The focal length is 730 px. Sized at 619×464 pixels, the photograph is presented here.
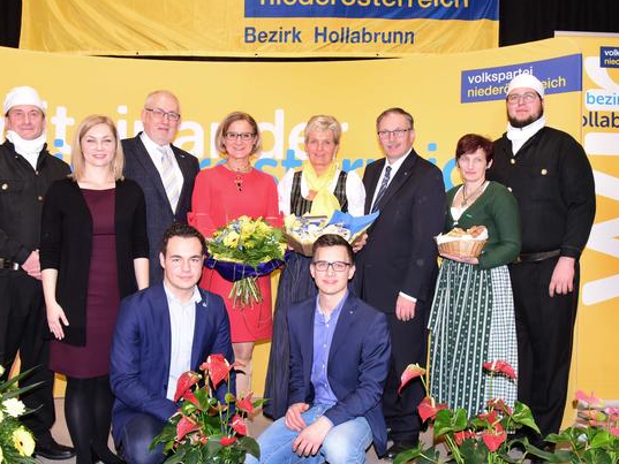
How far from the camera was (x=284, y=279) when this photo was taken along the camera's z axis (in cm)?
389

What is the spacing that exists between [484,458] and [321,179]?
77.6 inches

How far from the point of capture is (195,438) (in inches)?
95.9

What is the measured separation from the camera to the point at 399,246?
12.5 ft

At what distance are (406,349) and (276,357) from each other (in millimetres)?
677

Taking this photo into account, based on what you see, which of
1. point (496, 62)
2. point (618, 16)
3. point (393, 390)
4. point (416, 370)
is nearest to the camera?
point (416, 370)

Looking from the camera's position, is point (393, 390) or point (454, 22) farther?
point (454, 22)

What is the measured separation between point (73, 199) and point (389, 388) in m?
1.87

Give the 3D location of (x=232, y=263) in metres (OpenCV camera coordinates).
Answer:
(-0.38, 0.15, 3.59)

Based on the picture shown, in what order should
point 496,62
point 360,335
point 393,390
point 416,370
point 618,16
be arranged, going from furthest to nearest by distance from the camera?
point 618,16, point 496,62, point 393,390, point 360,335, point 416,370

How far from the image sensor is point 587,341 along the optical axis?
4.91 meters

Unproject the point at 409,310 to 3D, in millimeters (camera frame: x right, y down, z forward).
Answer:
(509, 398, 3750)

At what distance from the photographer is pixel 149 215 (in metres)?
3.94

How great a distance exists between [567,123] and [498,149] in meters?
0.73

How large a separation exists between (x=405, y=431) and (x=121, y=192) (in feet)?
6.29

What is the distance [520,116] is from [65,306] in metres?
2.48

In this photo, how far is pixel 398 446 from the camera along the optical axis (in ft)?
12.7

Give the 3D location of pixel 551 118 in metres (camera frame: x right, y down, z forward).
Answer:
(1.49, -0.70, 4.55)

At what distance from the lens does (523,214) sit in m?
3.84

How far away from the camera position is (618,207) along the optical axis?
484 cm

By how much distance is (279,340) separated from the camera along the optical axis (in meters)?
3.74

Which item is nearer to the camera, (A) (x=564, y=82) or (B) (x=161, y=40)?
(A) (x=564, y=82)

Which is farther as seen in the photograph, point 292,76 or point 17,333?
point 292,76
